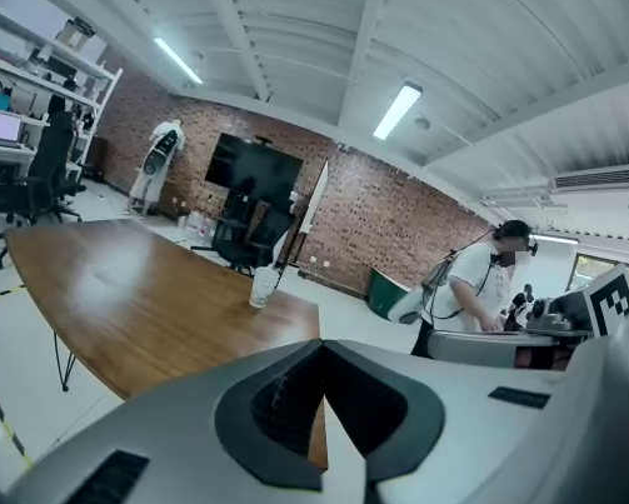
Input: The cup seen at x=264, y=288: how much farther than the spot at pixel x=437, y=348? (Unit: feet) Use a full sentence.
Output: The camera's distance to the cup seen at x=264, y=288 is greater than its distance to the spot at pixel x=437, y=348 by 1.4 ft.
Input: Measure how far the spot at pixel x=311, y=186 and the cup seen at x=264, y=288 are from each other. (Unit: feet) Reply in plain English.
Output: Straight-line distance, the spot at pixel x=311, y=186 to the cup seen at x=264, y=288: 9.1 ft.
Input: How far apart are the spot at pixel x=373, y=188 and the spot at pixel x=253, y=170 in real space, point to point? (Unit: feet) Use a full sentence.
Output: The 3D distance between the spot at pixel x=373, y=188 and the spot at pixel x=253, y=170 comes to 6.5 ft.
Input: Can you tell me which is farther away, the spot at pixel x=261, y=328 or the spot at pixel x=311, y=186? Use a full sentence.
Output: Seen from the camera, of the spot at pixel x=261, y=328 and the spot at pixel x=311, y=186 the further one is the spot at pixel x=311, y=186.
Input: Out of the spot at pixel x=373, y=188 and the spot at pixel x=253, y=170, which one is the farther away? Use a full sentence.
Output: Given the spot at pixel x=373, y=188 and the spot at pixel x=253, y=170, the farther one from the lens is the spot at pixel x=373, y=188.
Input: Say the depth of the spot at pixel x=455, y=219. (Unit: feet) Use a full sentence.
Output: Along the camera's viewing axis, the spot at pixel x=455, y=219 is 10.5 ft out.
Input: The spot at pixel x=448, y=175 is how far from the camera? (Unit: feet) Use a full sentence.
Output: Relative to the camera, the spot at pixel x=448, y=175 sits at a depth of 9.9 ft.
